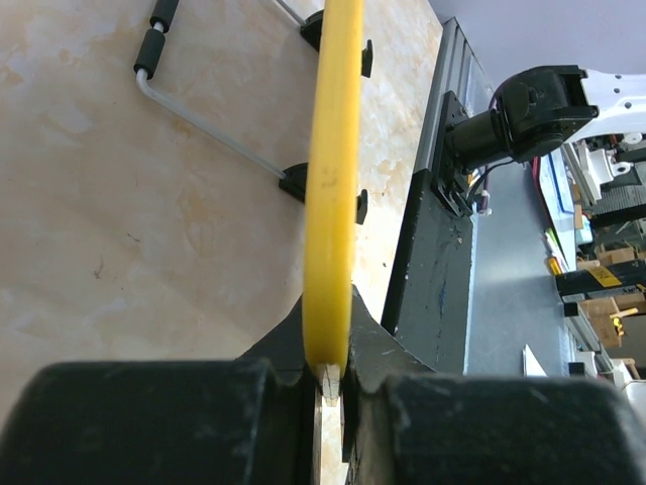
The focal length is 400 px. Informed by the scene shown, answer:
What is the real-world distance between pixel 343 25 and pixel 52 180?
15.6cm

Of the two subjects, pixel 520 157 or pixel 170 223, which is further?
pixel 520 157

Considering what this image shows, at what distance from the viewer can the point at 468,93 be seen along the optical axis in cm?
63.3

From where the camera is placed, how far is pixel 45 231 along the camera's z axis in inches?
6.33

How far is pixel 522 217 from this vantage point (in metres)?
0.689

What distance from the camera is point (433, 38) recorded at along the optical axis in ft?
1.890

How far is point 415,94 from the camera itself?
1.566ft

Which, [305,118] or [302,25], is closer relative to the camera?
[305,118]

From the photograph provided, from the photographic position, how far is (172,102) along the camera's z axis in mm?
218

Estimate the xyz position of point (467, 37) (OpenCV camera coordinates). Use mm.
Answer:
(251, -369, 703)

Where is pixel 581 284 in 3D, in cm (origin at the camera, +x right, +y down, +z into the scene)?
(46.3, 7.5, 71.3)

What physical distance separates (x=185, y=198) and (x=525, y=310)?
1.786ft

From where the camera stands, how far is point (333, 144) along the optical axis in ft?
0.205

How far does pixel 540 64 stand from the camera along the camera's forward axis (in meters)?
0.721

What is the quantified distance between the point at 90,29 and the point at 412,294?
0.301 metres

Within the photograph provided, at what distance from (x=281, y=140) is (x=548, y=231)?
71.1 cm

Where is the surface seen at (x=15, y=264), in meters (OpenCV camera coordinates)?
(-0.121, 0.008, 0.151)

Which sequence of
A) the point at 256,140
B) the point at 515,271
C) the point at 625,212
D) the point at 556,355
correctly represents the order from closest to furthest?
the point at 256,140 < the point at 515,271 < the point at 556,355 < the point at 625,212

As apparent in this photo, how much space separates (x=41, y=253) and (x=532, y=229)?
0.751 meters

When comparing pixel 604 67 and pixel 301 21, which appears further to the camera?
pixel 604 67

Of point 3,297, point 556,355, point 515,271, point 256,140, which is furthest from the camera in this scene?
point 556,355

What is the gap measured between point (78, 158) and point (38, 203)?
1.09 inches

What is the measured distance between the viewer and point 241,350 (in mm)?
217
